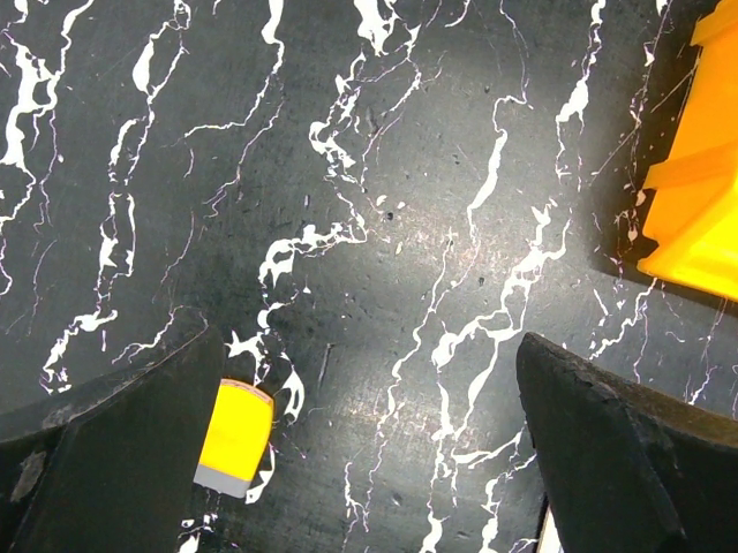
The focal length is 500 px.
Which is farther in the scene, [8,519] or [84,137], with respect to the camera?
[84,137]

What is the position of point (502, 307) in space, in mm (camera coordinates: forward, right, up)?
(286, 77, -18)

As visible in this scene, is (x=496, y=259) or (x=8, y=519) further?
(x=496, y=259)

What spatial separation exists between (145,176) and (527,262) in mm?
218

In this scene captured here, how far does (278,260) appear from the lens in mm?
276

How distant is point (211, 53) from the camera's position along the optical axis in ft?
0.890

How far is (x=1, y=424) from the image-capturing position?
0.080 meters

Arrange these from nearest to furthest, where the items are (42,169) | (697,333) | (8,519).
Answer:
(8,519), (42,169), (697,333)

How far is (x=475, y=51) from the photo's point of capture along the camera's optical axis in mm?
282

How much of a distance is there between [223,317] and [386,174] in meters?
0.120

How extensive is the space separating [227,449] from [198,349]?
0.145m

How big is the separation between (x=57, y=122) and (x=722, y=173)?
33.1 cm

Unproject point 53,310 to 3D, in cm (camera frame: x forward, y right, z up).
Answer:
(26.7, -17.0, -1.8)

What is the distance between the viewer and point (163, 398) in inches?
4.27

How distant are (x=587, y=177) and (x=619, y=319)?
0.086 metres

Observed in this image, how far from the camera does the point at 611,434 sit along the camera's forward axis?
0.291 ft

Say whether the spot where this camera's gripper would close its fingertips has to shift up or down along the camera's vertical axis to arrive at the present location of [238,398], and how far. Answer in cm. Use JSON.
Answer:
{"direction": "down", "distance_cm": 4.4}

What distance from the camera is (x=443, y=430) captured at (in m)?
0.285

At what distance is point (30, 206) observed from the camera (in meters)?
0.265

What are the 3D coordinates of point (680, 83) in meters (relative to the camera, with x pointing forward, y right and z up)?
(0.292, 0.186, 0.115)

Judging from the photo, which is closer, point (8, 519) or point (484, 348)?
point (8, 519)

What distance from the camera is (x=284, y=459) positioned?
0.278 meters

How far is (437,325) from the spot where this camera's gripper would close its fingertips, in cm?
14.1

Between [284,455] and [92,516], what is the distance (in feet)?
0.675

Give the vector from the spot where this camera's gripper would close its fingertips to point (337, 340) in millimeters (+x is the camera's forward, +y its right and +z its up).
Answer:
(130, -17, -17)

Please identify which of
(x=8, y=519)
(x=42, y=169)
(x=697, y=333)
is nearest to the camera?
(x=8, y=519)

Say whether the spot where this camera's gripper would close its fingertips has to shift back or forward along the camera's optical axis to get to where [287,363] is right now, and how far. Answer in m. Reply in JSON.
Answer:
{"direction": "forward", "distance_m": 0.128}
